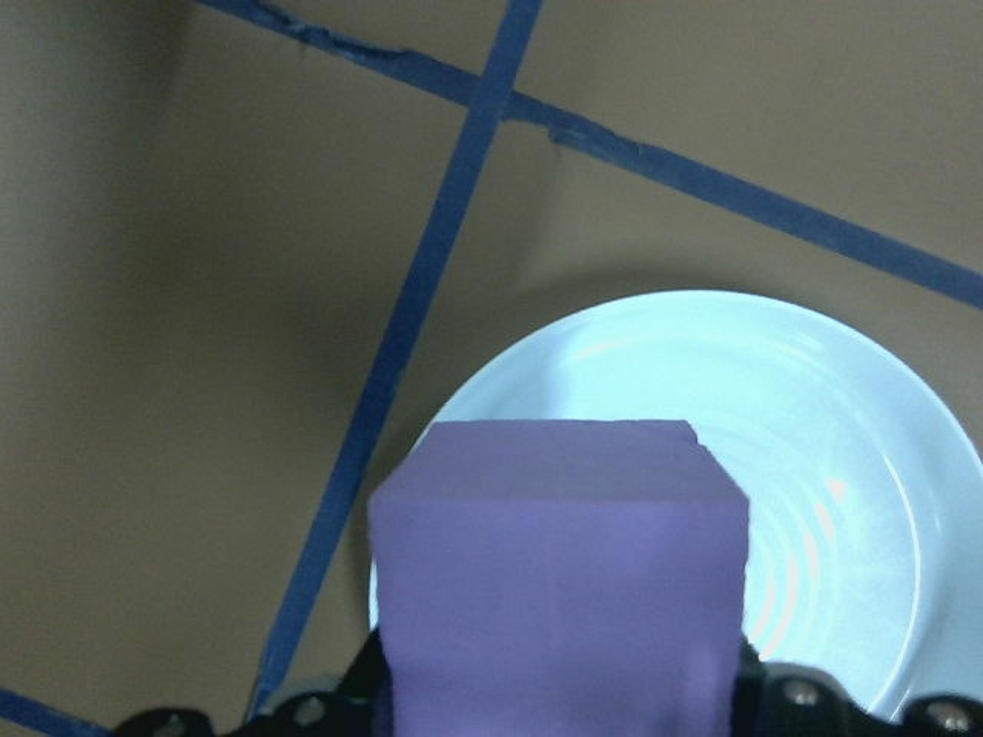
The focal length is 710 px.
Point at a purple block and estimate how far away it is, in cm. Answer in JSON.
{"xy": [561, 559], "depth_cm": 11.7}
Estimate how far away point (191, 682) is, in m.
0.243
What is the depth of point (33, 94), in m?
0.227
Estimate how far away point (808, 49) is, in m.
0.228
